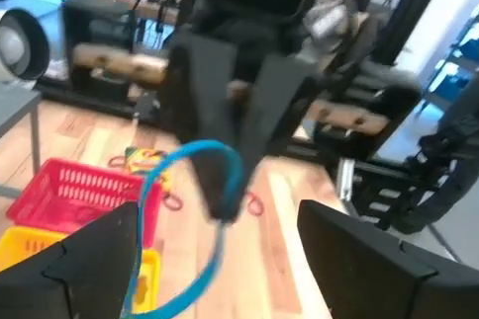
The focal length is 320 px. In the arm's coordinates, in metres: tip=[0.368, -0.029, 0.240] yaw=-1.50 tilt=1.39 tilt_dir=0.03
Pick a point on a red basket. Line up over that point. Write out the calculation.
Red basket: pixel (74, 191)
Where the gripper would land: (223, 214)
Error right in the picture ≈ -0.124 m
Error up in the picture ≈ 0.262 m
Picture right, in the arm's axes = (cos(yaw), sin(yaw)) = (cos(-1.50), sin(-1.50)) = (0.071, -0.997)
Picture up, in the arm's axes = (-sin(yaw), cos(yaw)) = (0.997, 0.071)
Move = error right · picture right + error up · picture up = -0.124 · (0.071, -0.997) + 0.262 · (0.997, 0.071) = (0.252, 0.142) m
New position = tip + move = (0.368, -0.029) + (0.252, 0.142) = (0.620, 0.113) m
Length of the move = √(0.252² + 0.142²) = 0.289 m
Lined up already (within 0.02 m)? 0.289 ≥ 0.02, so no
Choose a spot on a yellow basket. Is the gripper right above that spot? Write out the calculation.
Yellow basket: pixel (24, 241)
Where the gripper would land: (223, 214)
Error right in the picture ≈ -0.137 m
Error up in the picture ≈ 0.145 m (measured parallel to the ground, though from here the point appears below the landing spot)
Picture right, in the arm's axes = (cos(yaw), sin(yaw)) = (cos(-1.50), sin(-1.50)) = (0.071, -0.997)
Picture up, in the arm's axes = (-sin(yaw), cos(yaw)) = (0.997, 0.071)
Move = error right · picture right + error up · picture up = -0.137 · (0.071, -0.997) + 0.145 · (0.997, 0.071) = (0.135, 0.147) m
New position = tip + move = (0.368, -0.029) + (0.135, 0.147) = (0.503, 0.118) m
Length of the move = √(0.135² + 0.147²) = 0.200 m
Lined up (within 0.02 m)? 0.200 ≥ 0.02, so no
